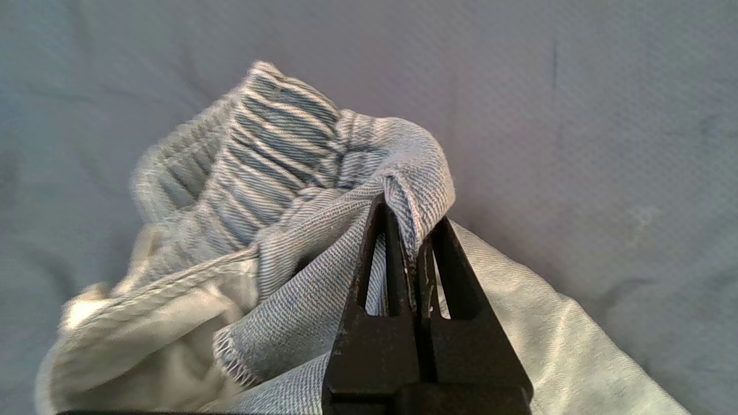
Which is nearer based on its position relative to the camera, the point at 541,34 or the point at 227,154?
the point at 227,154

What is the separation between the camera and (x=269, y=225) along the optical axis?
0.191 m

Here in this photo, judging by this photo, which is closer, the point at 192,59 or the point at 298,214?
the point at 298,214

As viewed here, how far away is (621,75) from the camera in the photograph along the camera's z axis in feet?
0.849

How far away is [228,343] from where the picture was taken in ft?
0.521

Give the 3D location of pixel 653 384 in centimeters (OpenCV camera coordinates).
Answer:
(16.4, 10.2, 21.4)

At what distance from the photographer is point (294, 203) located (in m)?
0.192

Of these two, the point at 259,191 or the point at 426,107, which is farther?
the point at 426,107

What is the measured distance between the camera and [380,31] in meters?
0.269

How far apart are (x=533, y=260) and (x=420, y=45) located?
17.0cm

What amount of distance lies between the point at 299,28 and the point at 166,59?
0.094 metres

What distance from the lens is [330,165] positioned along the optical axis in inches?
7.69

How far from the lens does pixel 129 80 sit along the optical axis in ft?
0.816

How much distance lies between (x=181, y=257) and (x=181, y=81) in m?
0.130

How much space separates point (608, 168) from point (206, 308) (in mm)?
268

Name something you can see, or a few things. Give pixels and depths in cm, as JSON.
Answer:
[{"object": "ribbed elastic waistband", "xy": [270, 139], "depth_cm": 19.5}]

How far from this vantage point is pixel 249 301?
0.608 ft

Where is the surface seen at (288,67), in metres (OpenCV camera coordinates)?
(-0.060, -0.101, 0.261)
